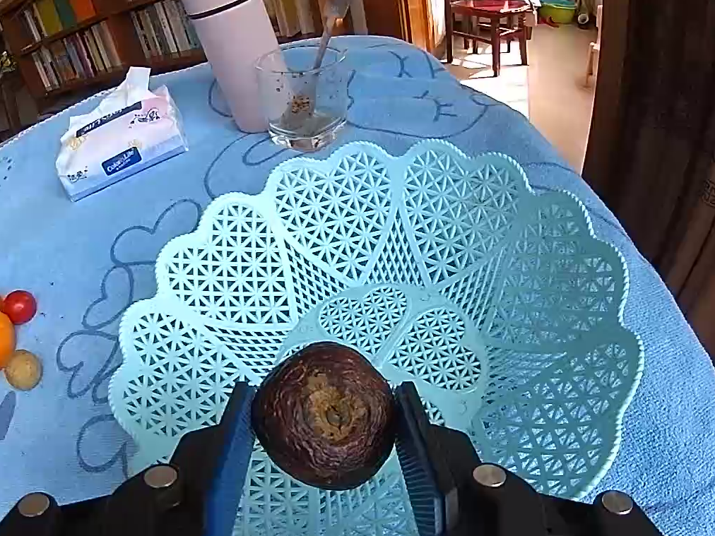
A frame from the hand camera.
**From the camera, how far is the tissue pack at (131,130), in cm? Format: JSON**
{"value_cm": 35.5}

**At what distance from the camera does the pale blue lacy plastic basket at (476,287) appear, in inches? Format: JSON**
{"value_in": 8.3}

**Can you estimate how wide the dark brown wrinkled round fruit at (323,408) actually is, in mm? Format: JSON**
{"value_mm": 40}

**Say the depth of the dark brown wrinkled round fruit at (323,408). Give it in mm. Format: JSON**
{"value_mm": 111}

